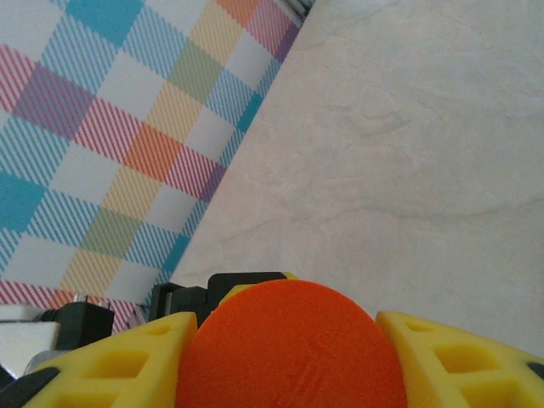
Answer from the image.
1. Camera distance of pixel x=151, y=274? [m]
0.714 m
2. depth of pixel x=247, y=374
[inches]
2.8 in
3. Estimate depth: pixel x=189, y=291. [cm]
17.0 cm
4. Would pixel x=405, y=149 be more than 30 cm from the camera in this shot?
Yes
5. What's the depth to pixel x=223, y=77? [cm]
67.4 cm
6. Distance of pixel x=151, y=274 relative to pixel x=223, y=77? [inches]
17.3 in
